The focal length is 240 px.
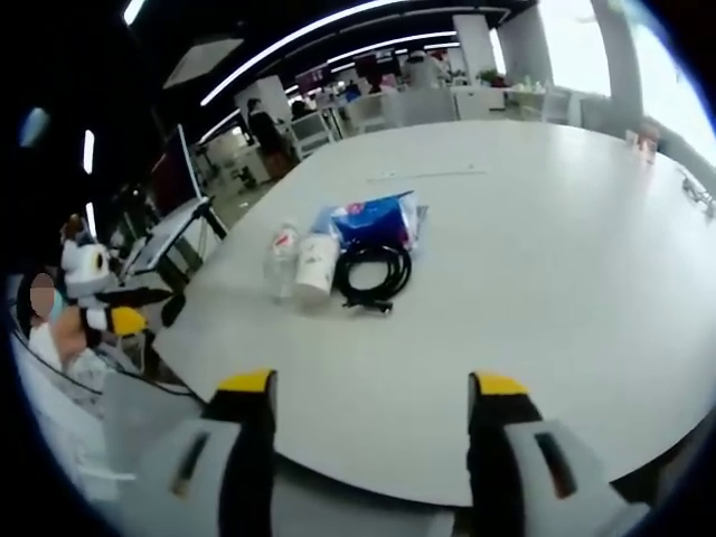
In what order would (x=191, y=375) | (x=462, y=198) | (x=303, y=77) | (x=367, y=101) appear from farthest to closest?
(x=303, y=77) > (x=367, y=101) > (x=462, y=198) > (x=191, y=375)

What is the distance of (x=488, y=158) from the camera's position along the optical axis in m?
0.50

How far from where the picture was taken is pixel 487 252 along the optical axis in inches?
11.76

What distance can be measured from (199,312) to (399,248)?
1.438ft

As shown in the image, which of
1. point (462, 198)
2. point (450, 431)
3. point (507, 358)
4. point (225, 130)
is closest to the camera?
point (450, 431)

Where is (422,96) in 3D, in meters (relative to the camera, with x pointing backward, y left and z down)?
(-1.050, -0.308, -1.006)

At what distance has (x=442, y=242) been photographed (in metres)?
0.34

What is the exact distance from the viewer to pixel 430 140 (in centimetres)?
70.2

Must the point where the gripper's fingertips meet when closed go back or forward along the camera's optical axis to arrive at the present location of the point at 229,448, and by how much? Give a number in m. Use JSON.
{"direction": "back", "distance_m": 0.086}

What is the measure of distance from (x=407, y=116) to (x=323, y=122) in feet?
5.72

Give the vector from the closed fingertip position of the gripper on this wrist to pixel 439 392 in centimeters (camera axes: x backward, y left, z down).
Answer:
(-6.9, -5.6, 6.1)

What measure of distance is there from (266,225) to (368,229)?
1.200 feet

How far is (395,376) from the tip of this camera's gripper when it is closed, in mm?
110

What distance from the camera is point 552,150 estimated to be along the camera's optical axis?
0.47 meters

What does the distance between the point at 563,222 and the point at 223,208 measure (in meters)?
4.99

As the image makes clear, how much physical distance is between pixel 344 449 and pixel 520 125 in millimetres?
1124

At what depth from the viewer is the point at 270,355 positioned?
0.933 feet

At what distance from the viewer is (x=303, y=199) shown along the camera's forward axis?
622mm

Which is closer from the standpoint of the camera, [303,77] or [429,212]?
[429,212]

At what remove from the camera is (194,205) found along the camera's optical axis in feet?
1.68

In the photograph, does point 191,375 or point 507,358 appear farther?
point 191,375

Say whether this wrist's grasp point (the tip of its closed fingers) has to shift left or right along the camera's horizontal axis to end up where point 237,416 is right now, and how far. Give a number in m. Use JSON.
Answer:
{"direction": "left", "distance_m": 0.053}

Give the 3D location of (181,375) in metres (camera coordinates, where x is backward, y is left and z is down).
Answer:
(-0.296, 0.344, 0.191)

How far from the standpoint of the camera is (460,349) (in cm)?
22.1

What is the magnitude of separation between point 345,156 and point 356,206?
534 mm

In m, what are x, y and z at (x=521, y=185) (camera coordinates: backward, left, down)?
(-0.385, -0.315, -0.178)

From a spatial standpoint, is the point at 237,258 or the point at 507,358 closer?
the point at 507,358
